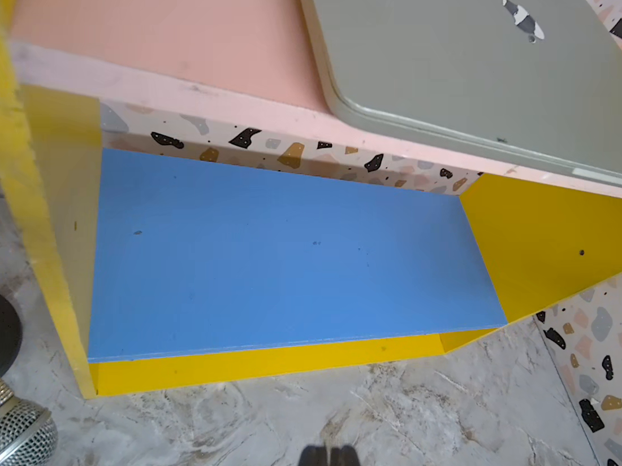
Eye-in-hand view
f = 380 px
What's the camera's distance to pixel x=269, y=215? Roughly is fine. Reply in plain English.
The depth is 44 cm.
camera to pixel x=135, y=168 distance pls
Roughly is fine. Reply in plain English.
About 40 cm.
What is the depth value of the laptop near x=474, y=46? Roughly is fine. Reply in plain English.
About 18 cm.
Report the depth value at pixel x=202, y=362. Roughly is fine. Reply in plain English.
Around 46 cm.
